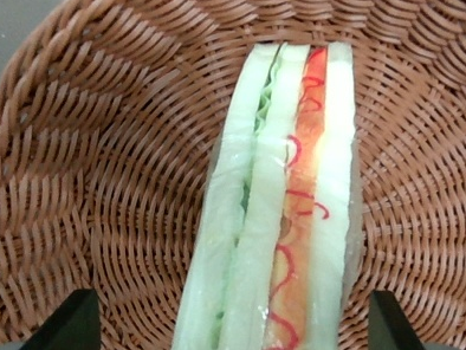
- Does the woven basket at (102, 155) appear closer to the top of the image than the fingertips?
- yes
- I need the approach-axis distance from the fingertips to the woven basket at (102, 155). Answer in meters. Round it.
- approx. 0.08 metres
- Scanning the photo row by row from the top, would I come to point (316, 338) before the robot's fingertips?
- no
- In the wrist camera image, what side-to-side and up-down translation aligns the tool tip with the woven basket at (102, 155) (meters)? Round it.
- 0.08 metres left, 0.04 metres up
